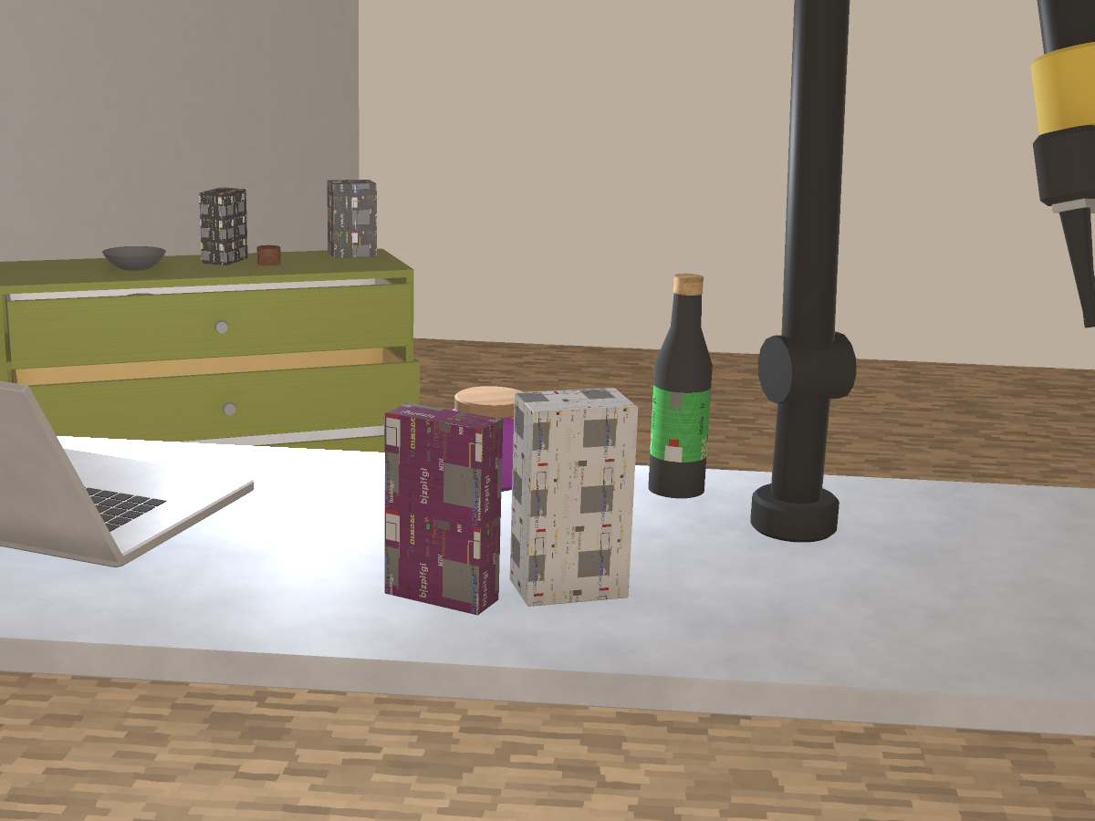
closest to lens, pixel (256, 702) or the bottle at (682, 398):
The bottle at (682, 398)
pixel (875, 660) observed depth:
4 feet
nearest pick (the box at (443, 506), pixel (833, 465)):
The box at (443, 506)
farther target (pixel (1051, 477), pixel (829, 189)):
Pixel (1051, 477)
